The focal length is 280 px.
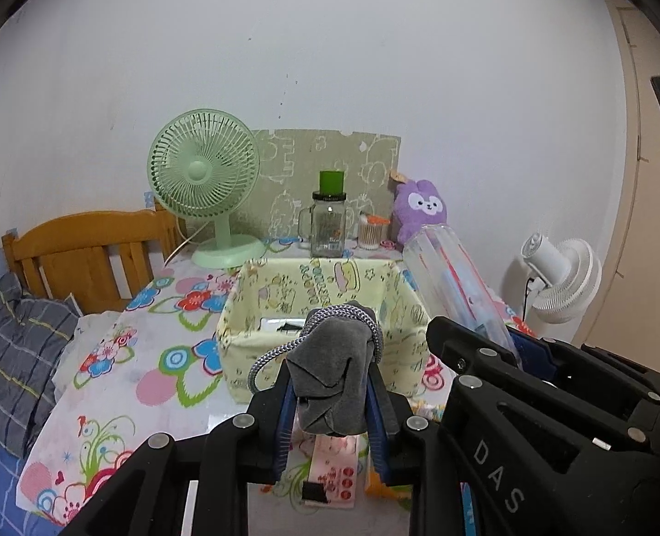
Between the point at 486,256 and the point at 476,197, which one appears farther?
the point at 486,256

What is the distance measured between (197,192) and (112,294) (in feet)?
1.935

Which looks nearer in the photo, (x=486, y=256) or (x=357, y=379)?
(x=357, y=379)

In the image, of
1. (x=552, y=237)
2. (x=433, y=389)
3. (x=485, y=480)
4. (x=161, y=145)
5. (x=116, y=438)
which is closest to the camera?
(x=485, y=480)

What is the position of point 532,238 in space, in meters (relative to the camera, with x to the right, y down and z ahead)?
(0.597, -0.102, 0.681)

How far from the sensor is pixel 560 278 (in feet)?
2.071

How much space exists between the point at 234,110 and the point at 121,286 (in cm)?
63.8

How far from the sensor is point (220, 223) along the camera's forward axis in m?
0.588

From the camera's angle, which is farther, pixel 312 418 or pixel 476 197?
pixel 476 197

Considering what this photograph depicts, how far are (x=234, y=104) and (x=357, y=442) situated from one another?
0.722m

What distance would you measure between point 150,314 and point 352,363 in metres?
0.430

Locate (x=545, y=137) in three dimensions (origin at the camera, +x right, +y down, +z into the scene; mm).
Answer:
(697, -448, 650)

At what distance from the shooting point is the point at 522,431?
46 mm

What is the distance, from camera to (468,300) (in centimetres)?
12.5

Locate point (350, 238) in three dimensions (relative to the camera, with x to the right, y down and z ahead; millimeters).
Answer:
(53, -79, 748)

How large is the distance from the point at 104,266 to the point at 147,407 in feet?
2.292

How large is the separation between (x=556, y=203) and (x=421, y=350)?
3.071 feet

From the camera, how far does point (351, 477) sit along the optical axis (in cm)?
18.7

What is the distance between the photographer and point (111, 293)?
0.724 meters

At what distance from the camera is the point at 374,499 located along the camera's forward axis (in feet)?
0.565

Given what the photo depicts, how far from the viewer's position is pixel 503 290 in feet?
2.860

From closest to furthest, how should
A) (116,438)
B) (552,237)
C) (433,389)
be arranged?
(116,438)
(433,389)
(552,237)

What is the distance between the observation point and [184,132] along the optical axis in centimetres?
40.9
